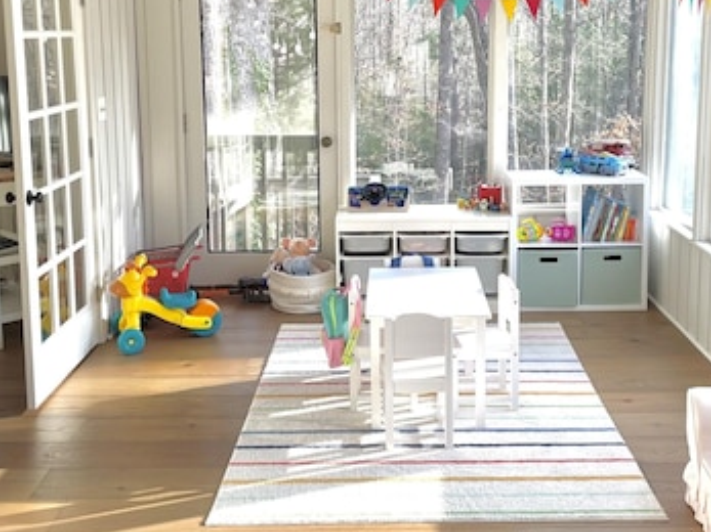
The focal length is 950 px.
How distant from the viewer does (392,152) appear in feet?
20.1

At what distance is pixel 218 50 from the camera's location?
6.00 m

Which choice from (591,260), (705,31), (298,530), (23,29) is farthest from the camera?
(591,260)

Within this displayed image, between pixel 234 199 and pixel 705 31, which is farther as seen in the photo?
pixel 234 199

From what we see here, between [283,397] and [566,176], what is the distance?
2289mm

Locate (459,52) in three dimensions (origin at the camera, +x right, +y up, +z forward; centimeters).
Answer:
(66, 135, 592)

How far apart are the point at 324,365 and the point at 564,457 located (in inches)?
58.1

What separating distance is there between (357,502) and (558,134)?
326 cm

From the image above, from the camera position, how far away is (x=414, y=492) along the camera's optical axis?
3558 mm

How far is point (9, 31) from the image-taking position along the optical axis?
3.96 metres

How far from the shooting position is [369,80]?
6018 millimetres

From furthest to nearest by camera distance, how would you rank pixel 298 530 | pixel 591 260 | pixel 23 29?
pixel 591 260 → pixel 23 29 → pixel 298 530

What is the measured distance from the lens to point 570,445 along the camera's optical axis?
3913mm

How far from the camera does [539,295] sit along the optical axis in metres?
5.72

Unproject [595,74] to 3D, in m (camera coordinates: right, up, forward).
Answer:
(1.49, 1.19, 5.86)

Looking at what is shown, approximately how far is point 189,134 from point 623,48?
2.79m

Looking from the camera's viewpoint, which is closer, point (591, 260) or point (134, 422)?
point (134, 422)

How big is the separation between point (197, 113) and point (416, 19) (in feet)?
4.98

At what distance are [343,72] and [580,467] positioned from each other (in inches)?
122

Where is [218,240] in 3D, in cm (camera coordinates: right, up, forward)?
(-90, 17, 627)

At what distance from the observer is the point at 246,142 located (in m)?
6.12

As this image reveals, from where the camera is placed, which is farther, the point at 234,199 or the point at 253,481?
the point at 234,199

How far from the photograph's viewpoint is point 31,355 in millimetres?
4295
